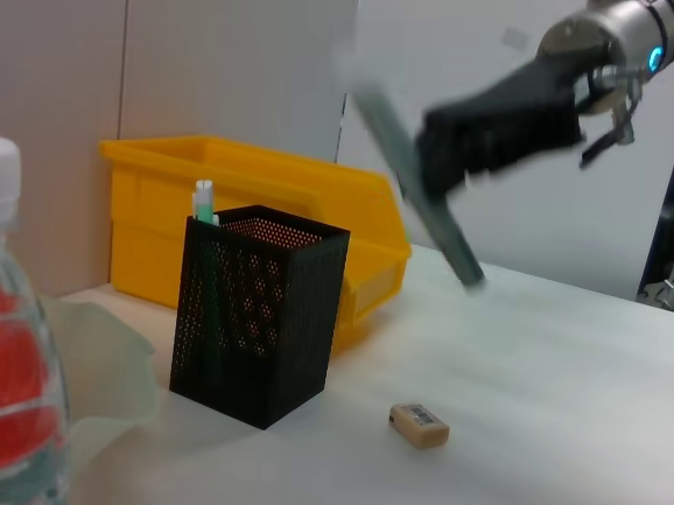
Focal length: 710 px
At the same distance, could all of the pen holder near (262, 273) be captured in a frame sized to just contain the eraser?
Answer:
no
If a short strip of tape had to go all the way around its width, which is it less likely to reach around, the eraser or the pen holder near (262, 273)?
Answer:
the pen holder
